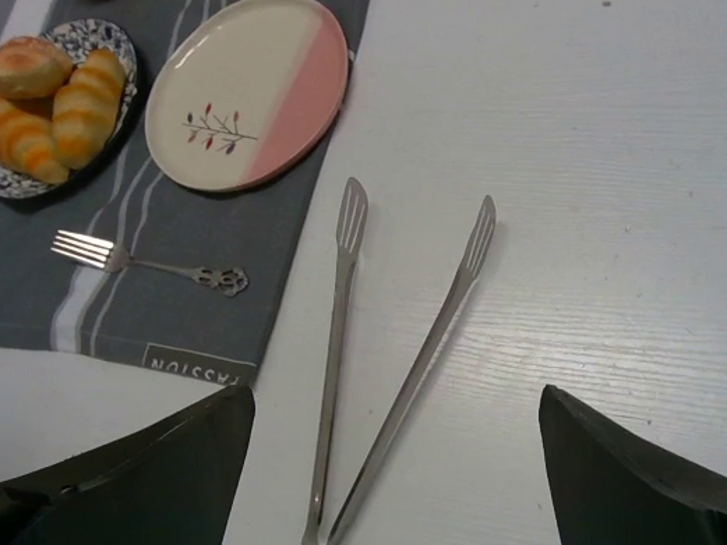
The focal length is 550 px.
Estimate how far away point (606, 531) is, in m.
0.100
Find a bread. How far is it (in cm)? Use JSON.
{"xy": [28, 68], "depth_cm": 49.6}
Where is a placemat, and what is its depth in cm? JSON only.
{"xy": [155, 319], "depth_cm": 46.1}
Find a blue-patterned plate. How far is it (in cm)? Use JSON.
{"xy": [80, 36], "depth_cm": 58.2}
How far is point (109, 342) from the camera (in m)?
0.469
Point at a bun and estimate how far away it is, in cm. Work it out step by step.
Position in the image: (13, 130)
Endpoints: (16, 170), (26, 101)
Size in the image = √((26 - 16)² + (170 - 101)²) = 70 px
True size ≈ 6.7 cm
Depth = focal length · true size / size in the image = 550 · 6.7 / 70 = 52.6 cm
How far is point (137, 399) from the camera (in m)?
0.449
